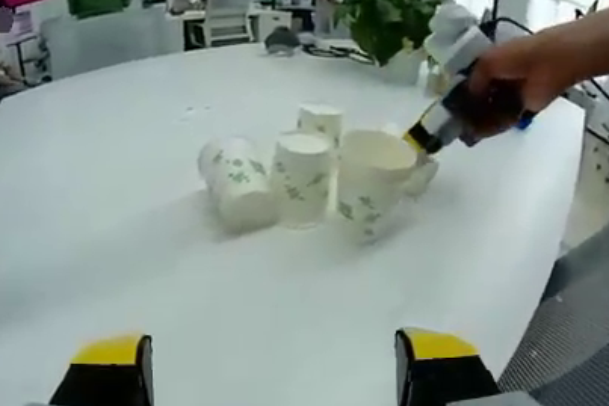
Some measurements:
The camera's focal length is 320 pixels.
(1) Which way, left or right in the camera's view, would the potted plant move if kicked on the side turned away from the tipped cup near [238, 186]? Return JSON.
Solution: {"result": "left"}
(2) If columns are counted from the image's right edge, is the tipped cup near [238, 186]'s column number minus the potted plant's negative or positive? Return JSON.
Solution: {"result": "positive"}
